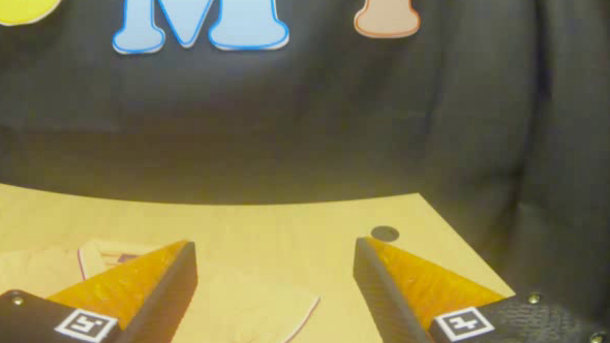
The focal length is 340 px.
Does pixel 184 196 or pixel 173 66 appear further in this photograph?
pixel 184 196

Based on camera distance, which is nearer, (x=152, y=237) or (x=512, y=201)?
(x=152, y=237)

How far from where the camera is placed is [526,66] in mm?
609

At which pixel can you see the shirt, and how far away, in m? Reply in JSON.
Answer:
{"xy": [234, 332], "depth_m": 0.389}

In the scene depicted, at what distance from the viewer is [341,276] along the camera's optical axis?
0.509 m

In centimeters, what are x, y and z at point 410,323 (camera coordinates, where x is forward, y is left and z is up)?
(8.8, -3.2, -5.4)

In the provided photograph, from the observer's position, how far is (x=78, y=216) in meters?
0.563

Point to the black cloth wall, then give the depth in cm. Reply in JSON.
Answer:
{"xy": [545, 62], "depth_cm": 56.4}

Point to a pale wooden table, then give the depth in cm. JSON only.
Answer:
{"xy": [286, 227], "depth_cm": 63.1}

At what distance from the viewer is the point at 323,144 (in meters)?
0.667

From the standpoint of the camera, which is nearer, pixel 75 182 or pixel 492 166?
pixel 75 182

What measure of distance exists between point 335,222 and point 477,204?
37.6 cm

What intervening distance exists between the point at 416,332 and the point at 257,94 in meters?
0.576

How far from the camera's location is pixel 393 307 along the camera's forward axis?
0.339ft

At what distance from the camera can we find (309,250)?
56.9 cm

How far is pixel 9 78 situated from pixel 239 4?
0.570 meters

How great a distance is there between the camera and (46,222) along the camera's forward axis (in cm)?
51.4

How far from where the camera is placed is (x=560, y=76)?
0.524 metres

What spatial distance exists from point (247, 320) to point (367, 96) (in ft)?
1.649

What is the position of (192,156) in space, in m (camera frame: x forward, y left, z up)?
(0.637, 0.223, 0.028)
